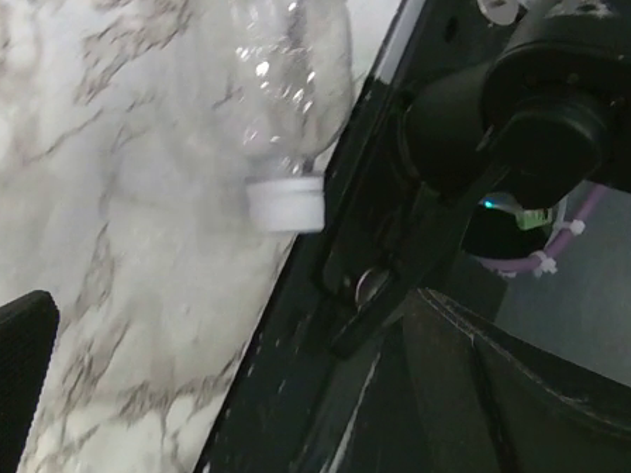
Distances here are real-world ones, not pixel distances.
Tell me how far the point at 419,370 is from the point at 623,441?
3.04 inches

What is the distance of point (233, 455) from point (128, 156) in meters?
0.139

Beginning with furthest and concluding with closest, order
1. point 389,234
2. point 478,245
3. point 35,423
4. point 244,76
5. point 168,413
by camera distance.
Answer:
point 478,245 > point 389,234 > point 244,76 > point 168,413 > point 35,423

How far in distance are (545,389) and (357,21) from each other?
0.257 m

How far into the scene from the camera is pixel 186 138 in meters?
0.264

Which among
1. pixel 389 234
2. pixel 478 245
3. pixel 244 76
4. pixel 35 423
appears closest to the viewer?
pixel 35 423

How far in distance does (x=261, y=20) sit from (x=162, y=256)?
0.392 feet

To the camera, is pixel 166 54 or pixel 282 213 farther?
pixel 166 54

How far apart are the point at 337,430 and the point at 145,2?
0.215 m

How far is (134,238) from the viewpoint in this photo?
25.1 cm

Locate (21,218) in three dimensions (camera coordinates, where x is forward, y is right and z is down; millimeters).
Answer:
(229, -115, -7)

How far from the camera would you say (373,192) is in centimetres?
30.8

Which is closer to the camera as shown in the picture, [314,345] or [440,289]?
[314,345]

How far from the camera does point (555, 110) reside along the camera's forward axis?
0.204 meters

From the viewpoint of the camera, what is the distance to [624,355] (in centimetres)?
40.3

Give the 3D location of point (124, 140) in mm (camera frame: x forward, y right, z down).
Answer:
(249, -80, -40)

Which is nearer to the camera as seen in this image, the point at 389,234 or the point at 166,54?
the point at 166,54

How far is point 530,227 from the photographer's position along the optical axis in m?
0.329

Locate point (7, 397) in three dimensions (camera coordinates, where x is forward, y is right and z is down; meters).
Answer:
(0.116, -0.061, 0.032)

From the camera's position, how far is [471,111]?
27.3 cm

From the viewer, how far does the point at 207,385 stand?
10.49 inches

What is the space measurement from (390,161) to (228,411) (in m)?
0.145

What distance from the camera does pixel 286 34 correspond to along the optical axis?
29.0cm
